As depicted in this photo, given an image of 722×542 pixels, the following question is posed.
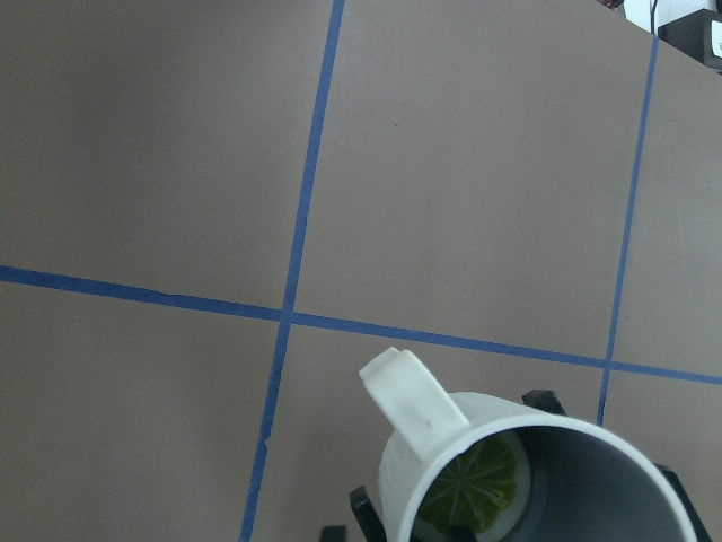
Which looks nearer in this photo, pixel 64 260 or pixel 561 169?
pixel 64 260

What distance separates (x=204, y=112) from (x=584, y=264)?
42.7 centimetres

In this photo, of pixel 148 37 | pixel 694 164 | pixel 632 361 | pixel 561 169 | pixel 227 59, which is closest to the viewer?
pixel 148 37

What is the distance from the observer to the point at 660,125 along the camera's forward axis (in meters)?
0.638

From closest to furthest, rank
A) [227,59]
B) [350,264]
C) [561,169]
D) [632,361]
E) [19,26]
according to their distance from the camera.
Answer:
1. [19,26]
2. [227,59]
3. [350,264]
4. [561,169]
5. [632,361]

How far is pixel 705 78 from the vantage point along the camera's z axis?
677 mm

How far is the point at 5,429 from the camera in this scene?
1.143ft

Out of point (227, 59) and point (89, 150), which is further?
point (227, 59)

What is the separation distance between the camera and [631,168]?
616 mm

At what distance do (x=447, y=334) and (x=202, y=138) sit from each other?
28.1 cm

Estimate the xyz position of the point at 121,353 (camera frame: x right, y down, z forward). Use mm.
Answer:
(-174, 58, 379)

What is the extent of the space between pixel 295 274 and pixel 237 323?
6.1 centimetres

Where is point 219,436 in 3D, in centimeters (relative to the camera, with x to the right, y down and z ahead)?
(-11.1, 12.7, 41.1)

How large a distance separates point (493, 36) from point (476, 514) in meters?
0.462

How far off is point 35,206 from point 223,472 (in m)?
0.239

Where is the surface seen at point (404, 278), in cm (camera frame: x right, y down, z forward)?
(3.9, 0.4, 48.3)

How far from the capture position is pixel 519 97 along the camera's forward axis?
539 mm

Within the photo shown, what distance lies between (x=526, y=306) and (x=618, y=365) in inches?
6.30

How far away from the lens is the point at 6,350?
0.348m

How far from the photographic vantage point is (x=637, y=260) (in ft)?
2.046

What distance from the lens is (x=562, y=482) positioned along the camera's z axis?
213mm

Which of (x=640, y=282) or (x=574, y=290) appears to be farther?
(x=640, y=282)

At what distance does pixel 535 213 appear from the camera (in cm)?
55.2
